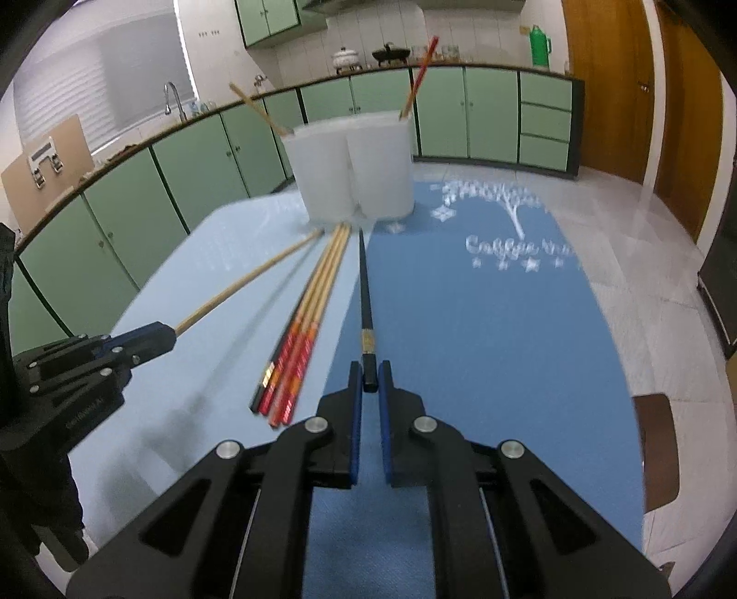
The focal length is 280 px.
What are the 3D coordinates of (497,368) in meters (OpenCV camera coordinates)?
(0.088, 0.046, 0.175)

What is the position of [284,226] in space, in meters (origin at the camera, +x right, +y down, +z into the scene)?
(-0.117, -0.104, 0.370)

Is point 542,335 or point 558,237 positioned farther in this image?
point 558,237

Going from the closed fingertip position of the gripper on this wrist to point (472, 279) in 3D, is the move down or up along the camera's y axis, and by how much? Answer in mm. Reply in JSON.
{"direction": "up", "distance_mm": 55}

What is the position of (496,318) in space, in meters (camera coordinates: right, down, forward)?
(0.100, 0.014, 0.206)

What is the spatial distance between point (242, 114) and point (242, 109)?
0.113 ft

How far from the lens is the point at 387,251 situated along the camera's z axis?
0.946ft

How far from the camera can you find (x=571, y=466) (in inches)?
4.50

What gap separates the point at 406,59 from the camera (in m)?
1.57

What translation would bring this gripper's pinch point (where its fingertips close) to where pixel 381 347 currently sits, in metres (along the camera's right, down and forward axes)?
(0.008, -0.003, 0.077)

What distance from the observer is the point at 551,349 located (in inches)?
6.91

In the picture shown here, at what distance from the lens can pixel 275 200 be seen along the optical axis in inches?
17.58

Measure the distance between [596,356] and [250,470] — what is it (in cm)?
22.7

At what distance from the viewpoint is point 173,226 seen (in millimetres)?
1216

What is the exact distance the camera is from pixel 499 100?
1.36 metres

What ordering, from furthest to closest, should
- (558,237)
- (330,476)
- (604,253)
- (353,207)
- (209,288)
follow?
(604,253), (353,207), (209,288), (558,237), (330,476)

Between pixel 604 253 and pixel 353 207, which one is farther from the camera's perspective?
pixel 604 253

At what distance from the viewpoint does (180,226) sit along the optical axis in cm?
125.5

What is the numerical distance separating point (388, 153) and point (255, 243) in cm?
20.6

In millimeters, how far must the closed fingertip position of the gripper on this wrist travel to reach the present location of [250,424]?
108

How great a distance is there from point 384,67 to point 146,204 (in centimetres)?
174.2

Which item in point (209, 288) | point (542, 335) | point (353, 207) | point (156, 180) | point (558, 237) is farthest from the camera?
point (156, 180)

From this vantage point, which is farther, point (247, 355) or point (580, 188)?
point (580, 188)

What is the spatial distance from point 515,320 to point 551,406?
0.08 m

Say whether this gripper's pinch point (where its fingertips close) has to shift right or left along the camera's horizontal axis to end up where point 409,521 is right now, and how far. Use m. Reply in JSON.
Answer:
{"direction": "right", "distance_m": 0.020}

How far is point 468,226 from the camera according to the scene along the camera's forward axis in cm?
30.1

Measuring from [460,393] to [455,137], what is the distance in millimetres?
2035
